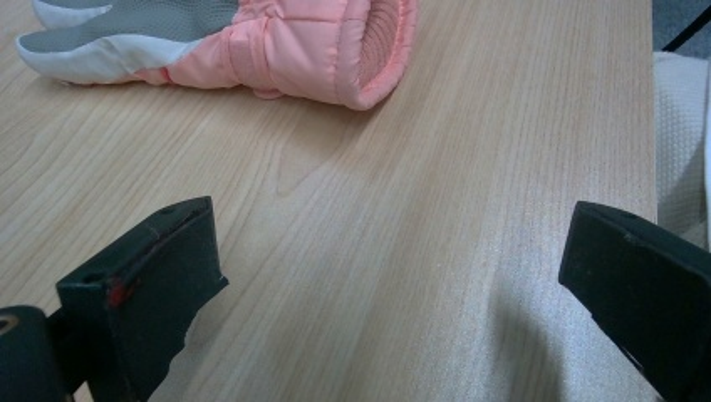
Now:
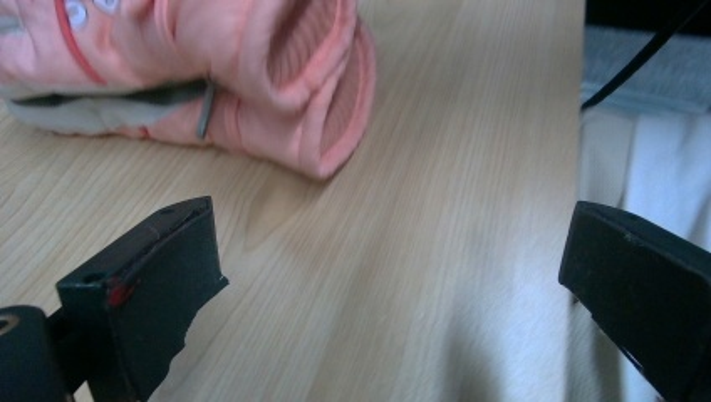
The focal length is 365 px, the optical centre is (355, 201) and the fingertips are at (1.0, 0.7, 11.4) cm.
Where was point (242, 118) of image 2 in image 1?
[271, 48]
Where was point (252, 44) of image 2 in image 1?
out of view
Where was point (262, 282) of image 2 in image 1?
[296, 231]
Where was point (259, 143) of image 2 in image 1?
[290, 76]
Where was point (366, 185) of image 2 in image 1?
[410, 125]
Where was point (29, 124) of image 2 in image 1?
[44, 73]
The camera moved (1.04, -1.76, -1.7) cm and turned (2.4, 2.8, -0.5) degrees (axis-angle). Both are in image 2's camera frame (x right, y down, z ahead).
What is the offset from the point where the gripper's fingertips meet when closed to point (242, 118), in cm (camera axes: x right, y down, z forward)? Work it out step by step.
Match in image 1: (271, 48)
Lens distortion: small
With the camera's turn undone = (271, 48) rotated by (-2.4, -2.8, 0.5) degrees = (255, 63)
Shift in y = 63 - 118 = -55 px
Pixels from centre = 63 - 201 = -138 px
Depth = (focal length * move down - pixels from centre * move ahead) / shift = (365 * (-1.76) - (-138) * (-1.7)) / (-55) = (-642.4 - 234.6) / (-55) = -877 / (-55) = 15.9 cm
Right of the camera = (x - centre x) * depth / focal length = (242 - 355) * 15.9 / 365 = -4.9 cm
Down from the camera = (y - centre y) * depth / focal length = (118 - 201) * 15.9 / 365 = -3.6 cm
From the fingertips = (right, down, depth) - fingertips = (-4.9, -3.6, 15.9) - (1.0, 0.7, 11.4) = (-5.9, -4.3, 4.5) cm
Is that point where the fingertips would close? no
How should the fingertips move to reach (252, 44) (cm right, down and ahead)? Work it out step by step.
Match in image 1: out of view, so can't triangulate
Depth by eye: about 12.9 cm
Right of the camera = (x - centre x) * depth / focal length = (252 - 355) * 12.9 / 365 = -3.6 cm
Down from the camera = (y - centre y) * depth / focal length = (44 - 201) * 12.9 / 365 = -5.5 cm
From the fingertips = (right, down, depth) - fingertips = (-3.6, -5.5, 12.9) - (1.0, 0.7, 11.4) = (-4.6, -6.2, 1.5) cm
Is that point where the fingertips would close? no
